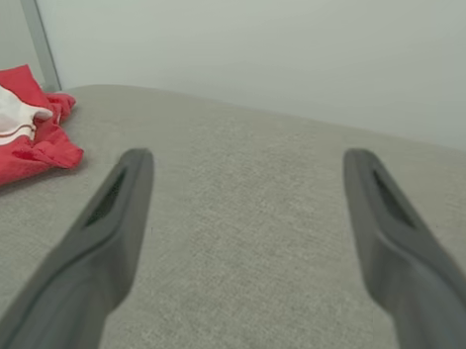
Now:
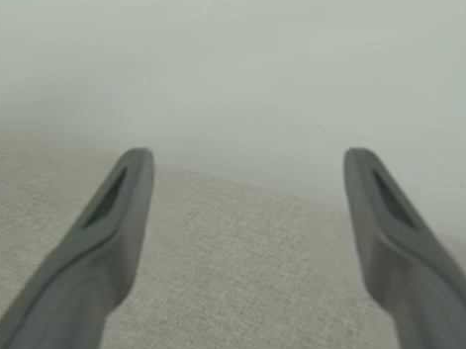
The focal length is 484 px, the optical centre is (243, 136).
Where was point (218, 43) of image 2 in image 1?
[408, 15]
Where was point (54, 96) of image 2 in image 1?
[239, 70]
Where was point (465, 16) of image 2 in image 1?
out of view
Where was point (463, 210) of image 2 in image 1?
out of view
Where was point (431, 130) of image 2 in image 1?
out of view
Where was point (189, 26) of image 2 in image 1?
out of view
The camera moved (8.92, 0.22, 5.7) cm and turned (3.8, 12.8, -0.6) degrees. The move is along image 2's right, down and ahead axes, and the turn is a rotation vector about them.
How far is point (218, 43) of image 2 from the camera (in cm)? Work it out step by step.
Match in image 1: (408, 15)
Lens distortion: small
With the camera's turn undone = (408, 15) rotated by (-3.8, -12.8, 0.6) degrees = (294, 55)
Shift in x = 294 - 218 = 76 px
Pixels from centre = 294 - 243 = 51 px
Depth = (focal length * move right - pixels from centre * move ahead) / shift = (484 * 8.92 - 51 * 5.7) / 76 = (4317.28 - 290.7) / 76 = 4026.58 / 76 = 53.0 cm
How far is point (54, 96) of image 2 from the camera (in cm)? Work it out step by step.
Match in image 1: (239, 70)
Lens distortion: small
With the camera's turn undone = (239, 70) rotated by (-3.8, -12.8, 0.6) degrees = (130, 101)
Shift in x = 130 - 54 = 76 px
Pixels from centre = 130 - 243 = -113 px
Depth = (focal length * move right - pixels from centre * move ahead) / shift = (484 * 8.92 - (-113) * 5.7) / 76 = (4317.28 - (-644.1)) / 76 = 4961.38 / 76 = 65.3 cm
